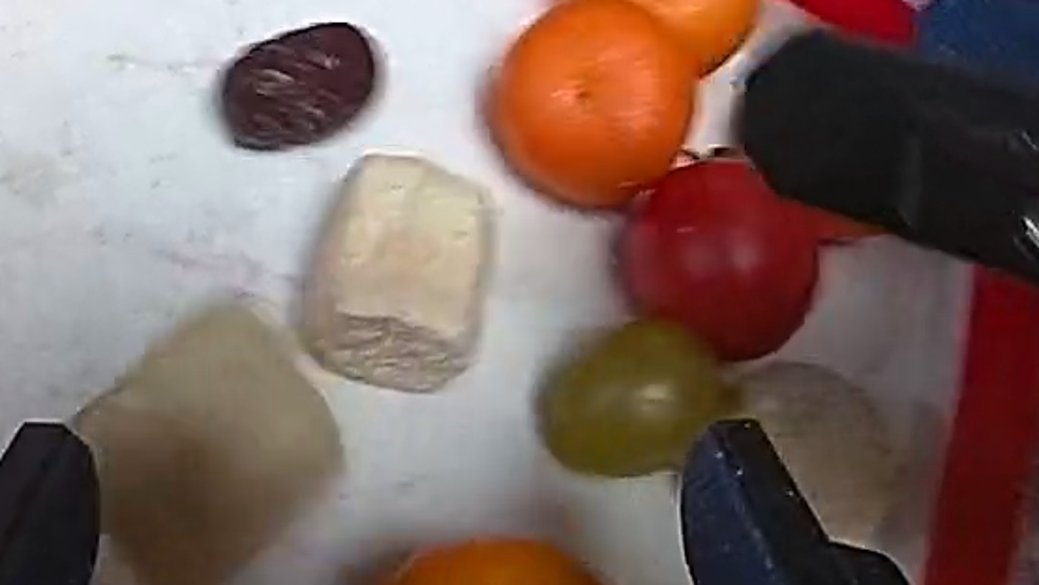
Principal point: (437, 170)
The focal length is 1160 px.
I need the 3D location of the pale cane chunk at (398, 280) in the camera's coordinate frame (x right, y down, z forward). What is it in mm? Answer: (2, 18, 155)
